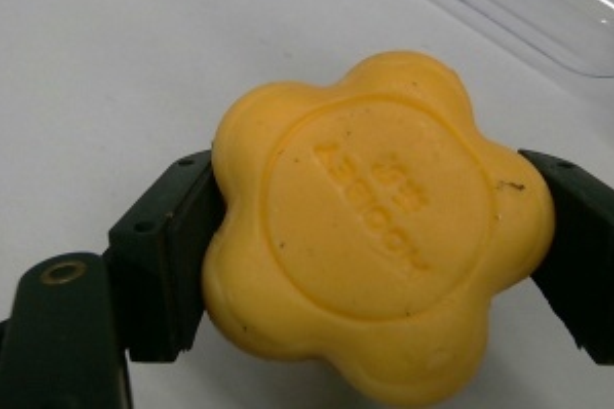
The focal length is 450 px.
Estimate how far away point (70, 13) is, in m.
0.155
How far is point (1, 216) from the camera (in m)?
0.128
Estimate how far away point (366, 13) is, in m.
0.159
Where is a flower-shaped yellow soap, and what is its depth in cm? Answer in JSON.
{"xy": [389, 222], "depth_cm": 6.7}
